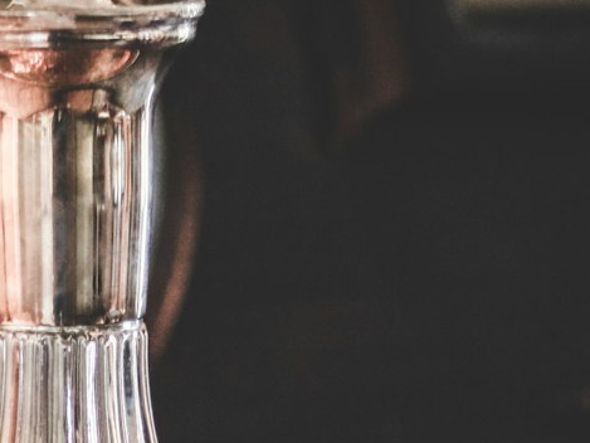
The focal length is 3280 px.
- Depth-wise, how much farther is the point at 531,436 than the point at 66,295? Roughly is fine.
- 11 inches.
- Say the depth of the point at 404,424. Roughly is fine.
- 36 inches.
- Check whether the distance from the camera to the decanter neck at 58,149 exceeds 40 inches.
- No.
- What distance is there between the point at 204,198 and the point at 66,295? Roughly is fine.
- 9 inches.
- Give me the depth of the point at 204,198. Roughly is fine.
- 35 inches.
